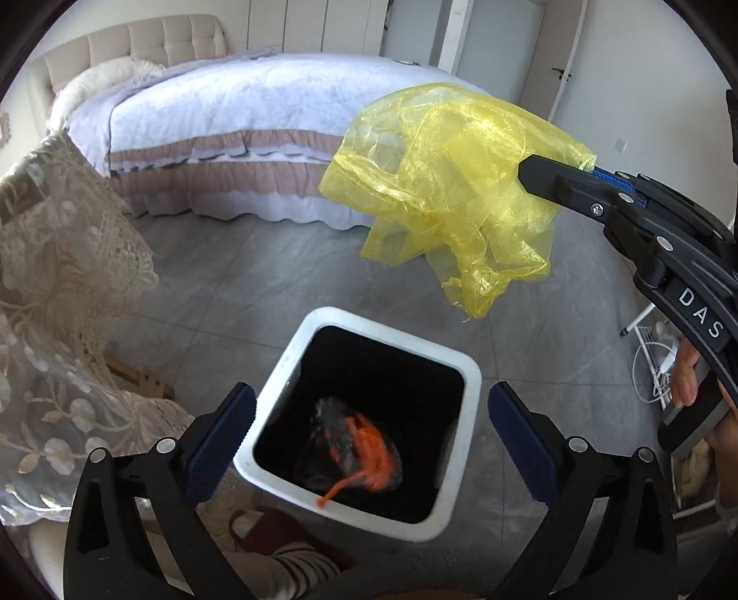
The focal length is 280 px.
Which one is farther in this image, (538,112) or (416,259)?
(538,112)

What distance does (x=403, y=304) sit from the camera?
717mm

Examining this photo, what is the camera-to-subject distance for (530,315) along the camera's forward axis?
75.6 centimetres

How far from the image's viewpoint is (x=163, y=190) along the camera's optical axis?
0.735 meters

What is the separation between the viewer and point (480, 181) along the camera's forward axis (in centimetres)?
9.7

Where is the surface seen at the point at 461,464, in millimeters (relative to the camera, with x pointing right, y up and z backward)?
(86, -147, -231)

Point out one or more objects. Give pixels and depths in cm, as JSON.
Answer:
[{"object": "bin", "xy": [295, 369], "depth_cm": 27.7}]

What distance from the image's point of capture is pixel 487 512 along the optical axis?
16.69 inches

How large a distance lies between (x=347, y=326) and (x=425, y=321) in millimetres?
415

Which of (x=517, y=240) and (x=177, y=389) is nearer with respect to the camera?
(x=517, y=240)

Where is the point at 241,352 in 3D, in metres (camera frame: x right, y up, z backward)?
(-0.287, -0.097, -0.578)

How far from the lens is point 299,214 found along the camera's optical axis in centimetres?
81.2

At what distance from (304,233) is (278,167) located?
223 millimetres

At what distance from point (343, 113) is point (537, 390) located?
0.823 metres

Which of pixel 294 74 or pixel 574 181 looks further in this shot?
pixel 294 74

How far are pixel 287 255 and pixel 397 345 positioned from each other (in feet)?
1.857

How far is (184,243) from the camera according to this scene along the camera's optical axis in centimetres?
76.4

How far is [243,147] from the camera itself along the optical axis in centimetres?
62.4
